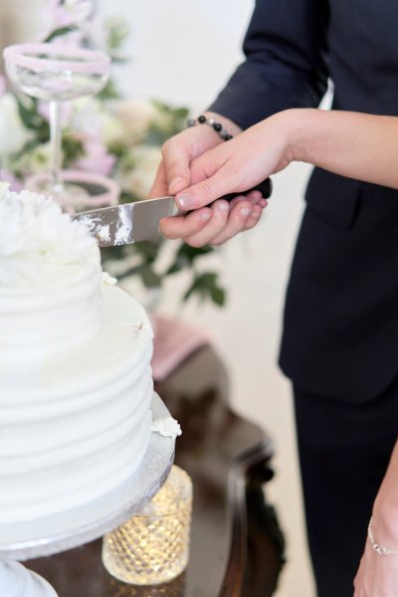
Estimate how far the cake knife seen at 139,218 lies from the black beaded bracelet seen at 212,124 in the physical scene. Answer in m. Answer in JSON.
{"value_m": 0.3}

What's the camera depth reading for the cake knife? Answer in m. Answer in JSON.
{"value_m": 1.6}

